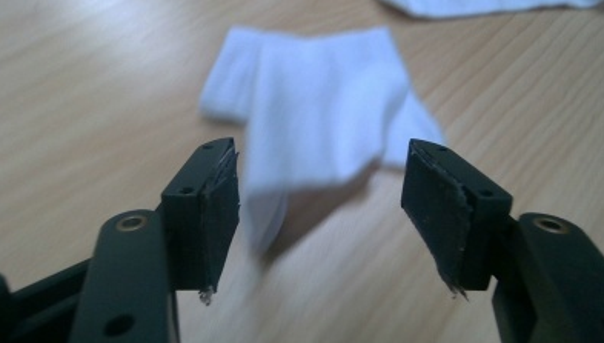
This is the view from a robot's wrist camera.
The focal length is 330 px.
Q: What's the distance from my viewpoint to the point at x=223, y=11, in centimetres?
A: 23.1 cm
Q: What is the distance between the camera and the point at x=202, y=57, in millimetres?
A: 209 mm
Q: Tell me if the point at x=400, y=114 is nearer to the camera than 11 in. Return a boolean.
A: True
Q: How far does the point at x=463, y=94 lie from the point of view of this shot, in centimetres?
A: 19.7 cm
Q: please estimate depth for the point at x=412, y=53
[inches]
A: 8.4 in
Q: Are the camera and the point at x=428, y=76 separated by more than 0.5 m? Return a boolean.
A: False
